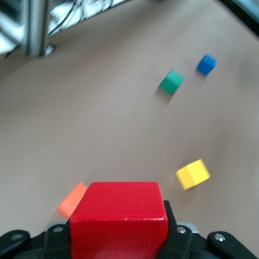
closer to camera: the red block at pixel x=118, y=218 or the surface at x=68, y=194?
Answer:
The red block at pixel x=118, y=218.
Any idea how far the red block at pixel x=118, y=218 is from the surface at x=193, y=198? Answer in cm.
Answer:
Approx. 46.1 centimetres.
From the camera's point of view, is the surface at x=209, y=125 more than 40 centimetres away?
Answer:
Yes.
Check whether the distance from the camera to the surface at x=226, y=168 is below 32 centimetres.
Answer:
No.
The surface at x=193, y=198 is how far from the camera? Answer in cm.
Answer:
Approx. 51.4 centimetres.
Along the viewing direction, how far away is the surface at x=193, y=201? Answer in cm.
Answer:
Approx. 51.0 centimetres.
